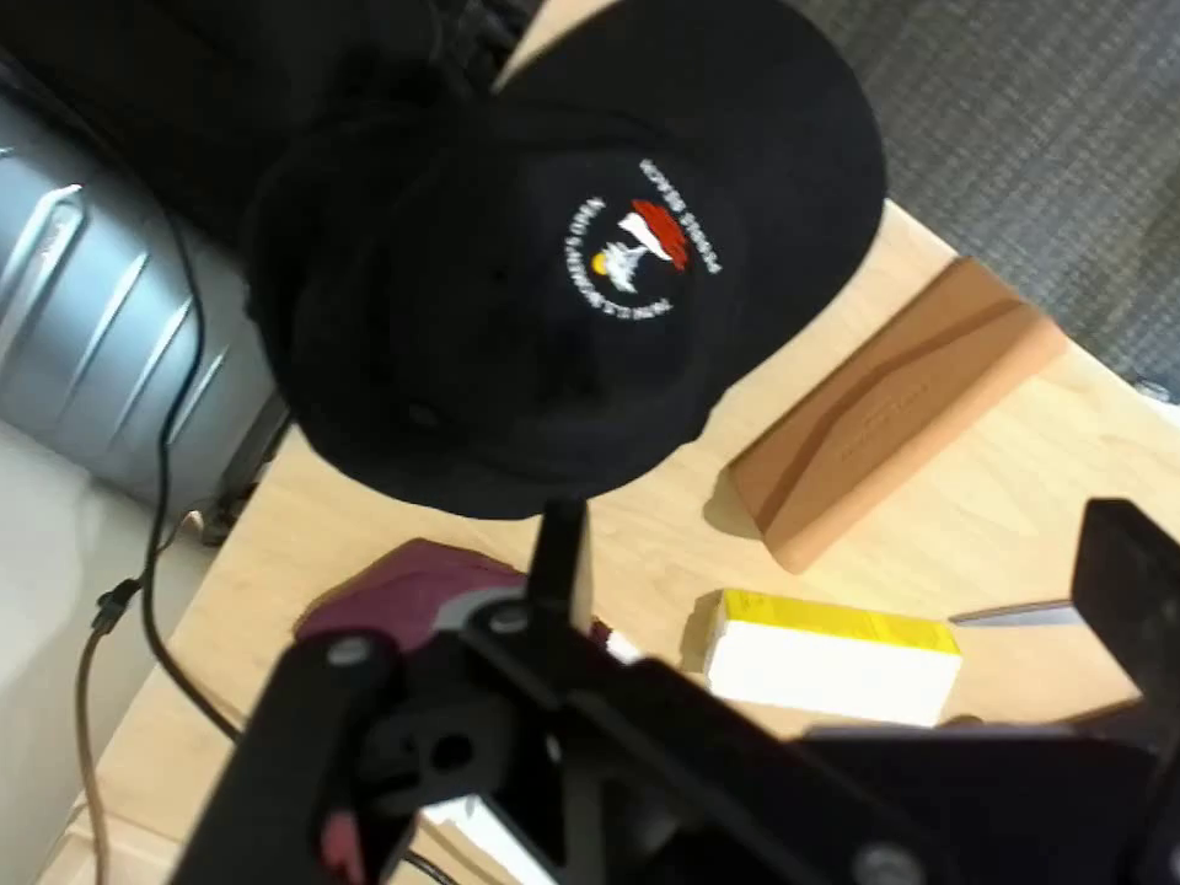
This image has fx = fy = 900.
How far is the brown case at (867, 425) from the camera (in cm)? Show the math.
Physical size ≈ 15.8 cm
Opposite edges: (754, 521), (1019, 297)
Size in the image = √((1019 − 754)² + (521 − 297)²) = 347 px
Depth = focal length × physical size ÷ size in the image = 900 × 15.8 ÷ 347 = 41.0 cm
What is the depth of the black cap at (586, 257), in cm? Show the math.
Physical size ≈ 26.8 cm
Opposite edges: (282, 391), (877, 130)
Size in the image = √((877 − 282)² + (391 − 130)²) = 650 px
Depth = focal length × physical size ÷ size in the image = 900 × 26.8 ÷ 650 = 37.1 cm
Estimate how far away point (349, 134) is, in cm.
35.8
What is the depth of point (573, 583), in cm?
12.7
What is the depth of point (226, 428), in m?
1.049
